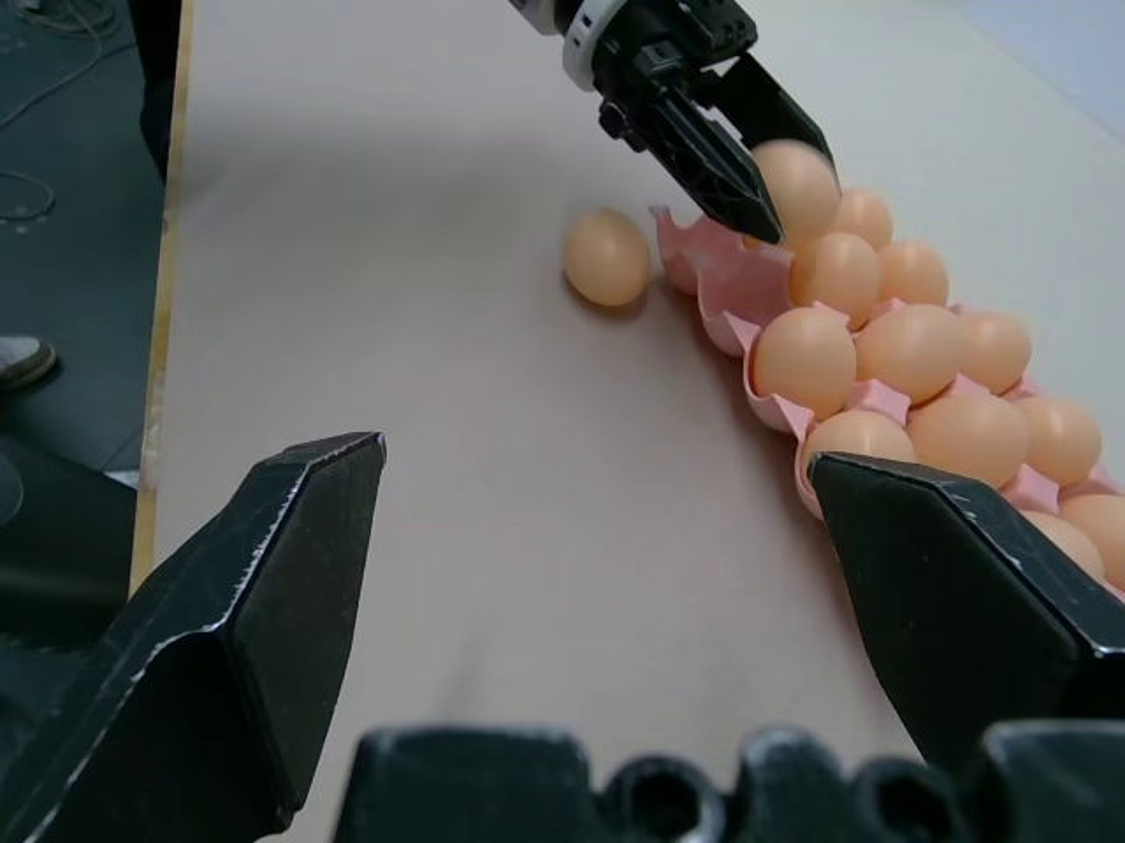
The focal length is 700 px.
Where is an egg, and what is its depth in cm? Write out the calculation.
Pixel: (607, 262)
Edges: (607, 209), (607, 306)
Size in pixels = 306 - 209 = 97 px
Physical size ≈ 4.5 cm
Depth = focal length * physical size / size in pixels = 700 * 4.5 / 97 = 32.5 cm
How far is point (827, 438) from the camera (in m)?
0.246
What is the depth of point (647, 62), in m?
0.265
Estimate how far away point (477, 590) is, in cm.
21.9
